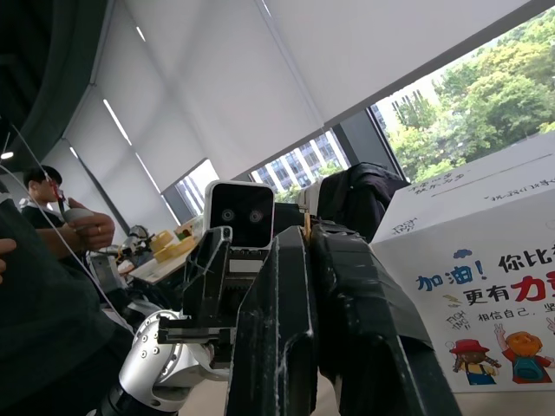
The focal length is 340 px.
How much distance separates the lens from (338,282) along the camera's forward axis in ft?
0.211

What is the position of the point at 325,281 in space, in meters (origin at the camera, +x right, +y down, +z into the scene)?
(0.011, 0.014, 0.068)

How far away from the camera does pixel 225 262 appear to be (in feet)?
0.481

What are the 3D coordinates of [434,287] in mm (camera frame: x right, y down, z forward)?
(101, 48, 212)

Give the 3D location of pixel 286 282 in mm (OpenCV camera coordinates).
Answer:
(3, 14, 65)

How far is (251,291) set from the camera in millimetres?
70

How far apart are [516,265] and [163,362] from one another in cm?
24.6

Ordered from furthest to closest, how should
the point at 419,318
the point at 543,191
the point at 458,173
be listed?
the point at 458,173
the point at 543,191
the point at 419,318

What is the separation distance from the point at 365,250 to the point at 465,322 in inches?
7.05

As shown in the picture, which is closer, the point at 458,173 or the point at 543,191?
the point at 543,191

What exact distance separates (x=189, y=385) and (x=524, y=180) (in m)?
0.272

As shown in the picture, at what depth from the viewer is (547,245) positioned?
0.178m

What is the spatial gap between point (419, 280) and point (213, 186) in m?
0.140

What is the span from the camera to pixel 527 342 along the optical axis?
0.198m

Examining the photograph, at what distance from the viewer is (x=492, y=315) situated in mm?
202

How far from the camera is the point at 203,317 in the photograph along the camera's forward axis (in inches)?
6.17

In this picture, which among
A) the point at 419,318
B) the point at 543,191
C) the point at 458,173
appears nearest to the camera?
the point at 419,318

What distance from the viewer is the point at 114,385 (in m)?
0.275

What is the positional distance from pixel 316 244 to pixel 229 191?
5.10 inches

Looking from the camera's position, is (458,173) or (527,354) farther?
(458,173)

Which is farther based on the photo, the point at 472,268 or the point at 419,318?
the point at 472,268

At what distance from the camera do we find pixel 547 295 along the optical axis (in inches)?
7.30

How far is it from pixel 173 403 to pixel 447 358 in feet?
0.667
